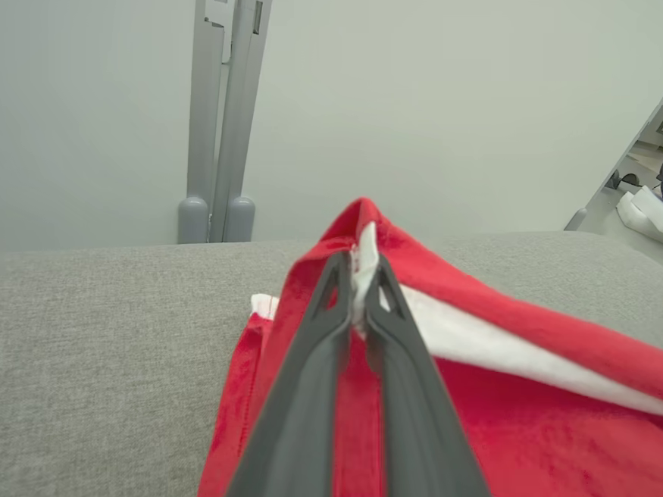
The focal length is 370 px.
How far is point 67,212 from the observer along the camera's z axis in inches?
18.82

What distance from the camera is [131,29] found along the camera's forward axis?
1.277 feet

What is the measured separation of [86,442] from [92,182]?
417 millimetres

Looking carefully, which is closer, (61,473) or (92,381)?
(61,473)

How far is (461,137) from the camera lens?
2.127ft

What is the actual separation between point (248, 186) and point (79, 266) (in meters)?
0.349

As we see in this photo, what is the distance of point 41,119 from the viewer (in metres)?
0.408

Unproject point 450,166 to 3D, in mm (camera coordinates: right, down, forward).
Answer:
(221, -153, 678)

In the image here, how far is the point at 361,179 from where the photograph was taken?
624mm

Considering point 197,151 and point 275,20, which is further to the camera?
point 197,151

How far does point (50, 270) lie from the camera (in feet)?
0.700

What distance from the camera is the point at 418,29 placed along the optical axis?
0.501 metres

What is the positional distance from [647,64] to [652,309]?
640 millimetres

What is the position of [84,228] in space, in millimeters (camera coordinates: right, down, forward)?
(-329, -27, 499)

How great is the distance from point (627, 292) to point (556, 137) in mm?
468

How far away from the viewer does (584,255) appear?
1.477 feet
